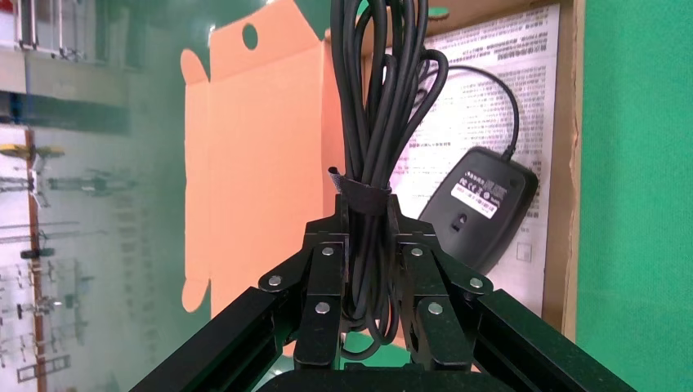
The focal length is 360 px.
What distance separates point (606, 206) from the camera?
7.93 inches

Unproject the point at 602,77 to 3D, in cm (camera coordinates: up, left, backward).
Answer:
(7.0, -14.4, -19.9)

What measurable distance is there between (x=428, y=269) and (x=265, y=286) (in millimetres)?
51

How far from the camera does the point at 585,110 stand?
8.08 inches

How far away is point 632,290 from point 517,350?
0.523ft

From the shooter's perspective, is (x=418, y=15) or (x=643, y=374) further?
(x=643, y=374)

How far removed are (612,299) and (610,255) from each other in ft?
0.09

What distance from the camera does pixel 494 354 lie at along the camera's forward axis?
0.324 ft

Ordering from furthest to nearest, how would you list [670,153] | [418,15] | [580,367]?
[670,153] > [418,15] > [580,367]

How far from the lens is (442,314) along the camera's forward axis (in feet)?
0.30

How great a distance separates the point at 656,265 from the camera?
190mm

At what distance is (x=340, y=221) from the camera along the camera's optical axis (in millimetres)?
144

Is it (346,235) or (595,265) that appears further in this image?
(595,265)

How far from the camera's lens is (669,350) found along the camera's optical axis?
191 mm

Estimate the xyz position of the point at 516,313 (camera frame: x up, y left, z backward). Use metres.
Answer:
(-0.031, -0.046, -0.096)

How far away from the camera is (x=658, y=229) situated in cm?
18.8
